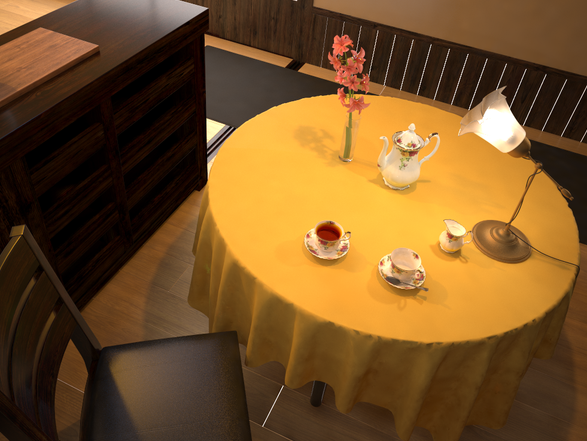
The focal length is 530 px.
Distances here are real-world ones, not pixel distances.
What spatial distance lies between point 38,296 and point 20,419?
0.33 metres

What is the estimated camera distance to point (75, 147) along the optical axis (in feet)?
5.92

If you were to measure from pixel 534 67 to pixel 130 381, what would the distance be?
3.10 m

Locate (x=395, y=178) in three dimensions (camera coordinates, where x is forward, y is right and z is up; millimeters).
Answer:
(1851, 355, 146)

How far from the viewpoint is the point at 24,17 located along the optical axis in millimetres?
4185

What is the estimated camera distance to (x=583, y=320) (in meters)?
2.45

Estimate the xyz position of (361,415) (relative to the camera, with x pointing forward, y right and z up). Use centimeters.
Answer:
(202, 25, -73)

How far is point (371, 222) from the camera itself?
69.8 inches

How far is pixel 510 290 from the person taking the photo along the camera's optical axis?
1608 millimetres

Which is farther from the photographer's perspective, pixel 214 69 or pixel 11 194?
pixel 214 69

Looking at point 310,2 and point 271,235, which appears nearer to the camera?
point 271,235

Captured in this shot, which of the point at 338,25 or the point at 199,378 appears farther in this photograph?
the point at 338,25

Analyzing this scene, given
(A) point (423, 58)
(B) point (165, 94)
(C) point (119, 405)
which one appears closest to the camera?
(C) point (119, 405)

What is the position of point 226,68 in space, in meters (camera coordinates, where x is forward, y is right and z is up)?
(3.86, -0.49, 1.11)

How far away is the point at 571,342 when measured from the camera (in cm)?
235

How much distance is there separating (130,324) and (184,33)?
1221mm

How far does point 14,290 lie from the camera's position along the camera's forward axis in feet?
3.99

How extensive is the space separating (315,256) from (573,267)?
831 millimetres

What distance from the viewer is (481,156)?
2109mm

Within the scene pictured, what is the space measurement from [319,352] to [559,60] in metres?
2.74

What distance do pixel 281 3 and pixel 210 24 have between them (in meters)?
0.71

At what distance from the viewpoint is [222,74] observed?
149 inches

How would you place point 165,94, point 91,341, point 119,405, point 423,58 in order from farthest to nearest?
point 423,58 > point 165,94 > point 91,341 > point 119,405
